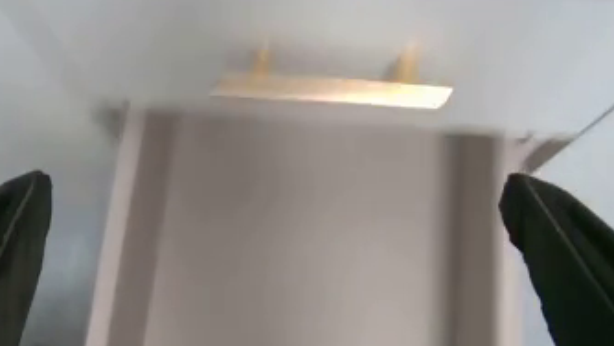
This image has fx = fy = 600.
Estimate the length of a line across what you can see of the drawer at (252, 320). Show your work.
Physical span ≈ 36.8 cm
Endpoints: (92, 310), (519, 337)
Span in pixels = √((519 − 92)² + (337 − 310)²) = 428 px
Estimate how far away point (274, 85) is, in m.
0.381
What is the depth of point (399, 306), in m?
0.625
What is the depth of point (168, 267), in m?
0.659
